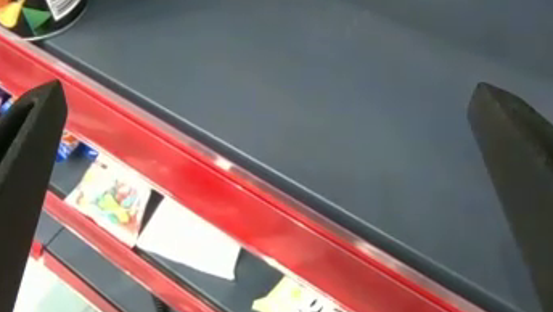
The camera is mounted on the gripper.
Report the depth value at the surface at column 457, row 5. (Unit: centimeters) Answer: about 33.8 centimeters
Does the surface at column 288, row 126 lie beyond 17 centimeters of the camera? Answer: yes
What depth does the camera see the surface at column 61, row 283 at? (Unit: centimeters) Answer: about 115.3 centimeters
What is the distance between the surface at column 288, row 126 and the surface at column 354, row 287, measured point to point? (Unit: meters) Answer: about 0.086 meters
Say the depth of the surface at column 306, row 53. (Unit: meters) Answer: about 0.312 meters
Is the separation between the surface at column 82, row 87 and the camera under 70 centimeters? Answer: yes
